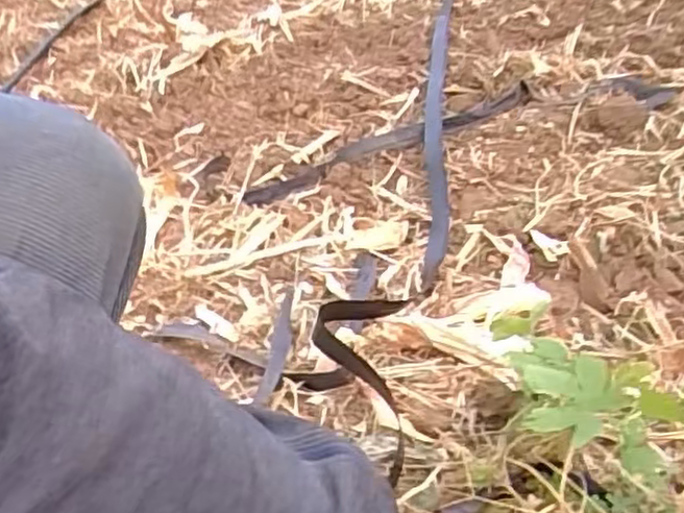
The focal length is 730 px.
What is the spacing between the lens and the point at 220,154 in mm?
1369

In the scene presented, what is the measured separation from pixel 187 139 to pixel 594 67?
81.5cm

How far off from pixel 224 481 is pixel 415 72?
1328 millimetres

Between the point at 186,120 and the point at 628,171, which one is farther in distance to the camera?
the point at 186,120

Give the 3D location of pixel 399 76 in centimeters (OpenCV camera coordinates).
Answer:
(12.0, -37.3, 152.9)

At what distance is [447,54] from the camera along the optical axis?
62.19 inches

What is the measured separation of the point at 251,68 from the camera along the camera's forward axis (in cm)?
162.8

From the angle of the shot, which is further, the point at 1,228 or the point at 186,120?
the point at 186,120

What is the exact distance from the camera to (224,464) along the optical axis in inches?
12.60

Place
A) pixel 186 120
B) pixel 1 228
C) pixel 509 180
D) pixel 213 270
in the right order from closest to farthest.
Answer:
pixel 1 228 → pixel 213 270 → pixel 509 180 → pixel 186 120

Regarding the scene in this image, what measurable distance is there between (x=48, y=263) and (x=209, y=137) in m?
1.13

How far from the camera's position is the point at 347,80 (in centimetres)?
150.1

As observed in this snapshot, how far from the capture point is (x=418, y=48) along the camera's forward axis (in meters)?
1.67

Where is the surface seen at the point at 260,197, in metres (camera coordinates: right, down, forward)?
(-0.131, -0.095, 1.183)

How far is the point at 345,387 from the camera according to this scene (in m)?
0.81

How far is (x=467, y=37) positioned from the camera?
1595 mm

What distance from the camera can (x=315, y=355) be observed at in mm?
857

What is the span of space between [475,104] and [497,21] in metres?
0.53

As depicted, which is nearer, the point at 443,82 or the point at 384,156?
the point at 384,156

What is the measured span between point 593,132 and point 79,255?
1102 millimetres

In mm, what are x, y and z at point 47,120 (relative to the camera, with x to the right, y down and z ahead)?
(-133, -61, 334)

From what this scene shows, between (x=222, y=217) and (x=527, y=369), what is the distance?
61.1cm

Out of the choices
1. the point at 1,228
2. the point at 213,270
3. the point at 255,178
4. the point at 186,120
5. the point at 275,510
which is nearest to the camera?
the point at 1,228
